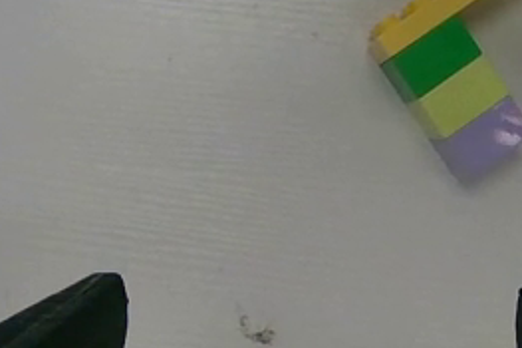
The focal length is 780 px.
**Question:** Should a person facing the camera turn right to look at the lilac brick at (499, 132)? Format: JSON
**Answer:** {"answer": "no"}

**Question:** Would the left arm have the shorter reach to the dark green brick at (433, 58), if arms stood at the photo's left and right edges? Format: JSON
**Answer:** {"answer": "no"}

